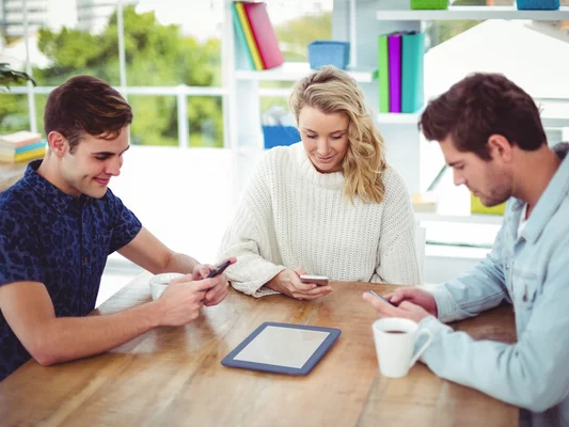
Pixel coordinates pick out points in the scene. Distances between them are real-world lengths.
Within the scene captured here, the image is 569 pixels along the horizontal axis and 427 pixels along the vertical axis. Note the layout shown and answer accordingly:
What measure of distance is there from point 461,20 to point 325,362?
8.46ft

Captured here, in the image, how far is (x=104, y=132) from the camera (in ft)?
6.29

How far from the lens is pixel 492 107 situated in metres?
1.55

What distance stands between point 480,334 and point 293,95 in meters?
0.99

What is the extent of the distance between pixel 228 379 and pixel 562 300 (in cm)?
65

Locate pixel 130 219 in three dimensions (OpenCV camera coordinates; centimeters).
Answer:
(-43, 2, 225)

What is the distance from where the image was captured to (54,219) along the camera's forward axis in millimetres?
1913

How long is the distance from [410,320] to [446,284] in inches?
12.5

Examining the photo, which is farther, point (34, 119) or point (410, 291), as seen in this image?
point (34, 119)

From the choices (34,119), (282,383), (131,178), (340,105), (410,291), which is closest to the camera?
(282,383)

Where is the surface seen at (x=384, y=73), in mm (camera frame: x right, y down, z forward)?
(440, -616, 3493)

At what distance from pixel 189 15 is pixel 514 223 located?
14.8 feet

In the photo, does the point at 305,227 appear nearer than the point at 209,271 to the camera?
No

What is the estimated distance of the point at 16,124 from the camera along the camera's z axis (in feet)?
19.7

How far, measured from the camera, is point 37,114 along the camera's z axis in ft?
17.0

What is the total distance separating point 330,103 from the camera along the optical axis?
7.57 ft

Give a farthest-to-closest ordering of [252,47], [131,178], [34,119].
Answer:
[131,178] → [34,119] → [252,47]

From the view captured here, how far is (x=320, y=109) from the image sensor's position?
2318 mm

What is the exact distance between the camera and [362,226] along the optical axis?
2383 mm

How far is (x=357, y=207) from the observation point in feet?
7.83

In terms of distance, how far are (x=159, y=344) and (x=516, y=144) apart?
862mm

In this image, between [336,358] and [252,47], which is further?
[252,47]

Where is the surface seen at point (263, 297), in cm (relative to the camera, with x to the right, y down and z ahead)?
(-6, 22, 206)
